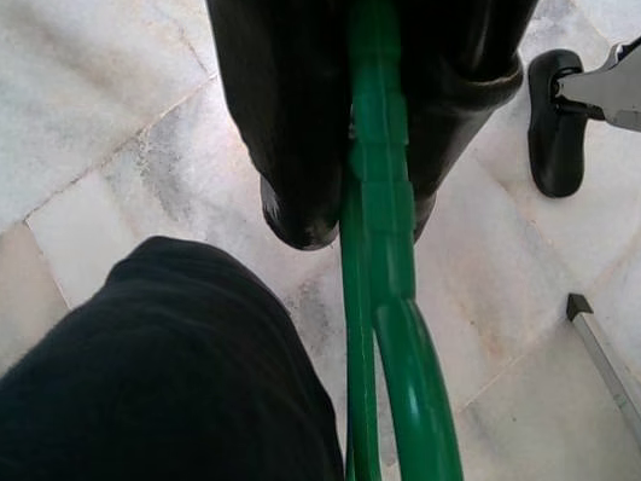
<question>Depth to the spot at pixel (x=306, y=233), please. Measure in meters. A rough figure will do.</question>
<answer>0.10</answer>
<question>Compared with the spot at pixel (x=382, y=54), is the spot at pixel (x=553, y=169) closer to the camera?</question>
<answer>no</answer>
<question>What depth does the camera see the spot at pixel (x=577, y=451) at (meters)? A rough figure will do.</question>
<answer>0.65</answer>
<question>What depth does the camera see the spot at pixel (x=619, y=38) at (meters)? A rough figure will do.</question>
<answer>0.65</answer>
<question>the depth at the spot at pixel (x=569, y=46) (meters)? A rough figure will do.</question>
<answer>0.65</answer>
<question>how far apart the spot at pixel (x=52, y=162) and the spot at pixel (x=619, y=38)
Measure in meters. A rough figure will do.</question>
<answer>0.77</answer>
